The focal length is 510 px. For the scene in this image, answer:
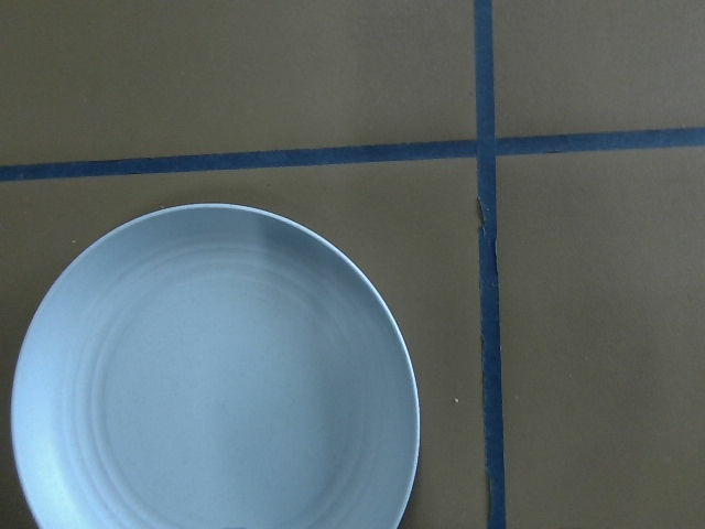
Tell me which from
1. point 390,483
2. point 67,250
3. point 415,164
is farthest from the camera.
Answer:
point 67,250

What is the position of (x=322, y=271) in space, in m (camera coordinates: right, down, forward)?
(-0.017, 0.005, 0.280)

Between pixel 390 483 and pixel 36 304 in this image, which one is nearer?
pixel 390 483

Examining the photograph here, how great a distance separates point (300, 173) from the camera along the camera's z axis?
29.8 cm

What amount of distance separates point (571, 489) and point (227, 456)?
0.623 ft

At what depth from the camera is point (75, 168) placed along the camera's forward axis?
31.6 centimetres

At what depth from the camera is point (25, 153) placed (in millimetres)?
321

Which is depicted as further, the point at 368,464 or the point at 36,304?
the point at 36,304

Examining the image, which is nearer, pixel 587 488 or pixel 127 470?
pixel 587 488

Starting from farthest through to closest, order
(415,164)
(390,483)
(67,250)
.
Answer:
(67,250) → (415,164) → (390,483)

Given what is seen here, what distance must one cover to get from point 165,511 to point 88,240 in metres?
0.167

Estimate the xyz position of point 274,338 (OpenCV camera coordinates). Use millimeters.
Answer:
(-45, 43, 290)

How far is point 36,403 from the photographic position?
28.9cm

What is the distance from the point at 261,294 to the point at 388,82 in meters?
0.143

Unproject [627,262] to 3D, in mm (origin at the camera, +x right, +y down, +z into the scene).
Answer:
(148, 0, 275)

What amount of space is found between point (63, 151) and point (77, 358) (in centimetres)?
12.9

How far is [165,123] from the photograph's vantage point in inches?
12.20

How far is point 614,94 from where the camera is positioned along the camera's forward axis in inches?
11.00

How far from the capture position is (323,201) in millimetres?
296

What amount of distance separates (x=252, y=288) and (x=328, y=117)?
109mm

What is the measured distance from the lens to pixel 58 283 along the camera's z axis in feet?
0.927

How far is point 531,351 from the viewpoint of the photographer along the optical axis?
0.915 feet

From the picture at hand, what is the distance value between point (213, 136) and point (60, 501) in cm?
22.7
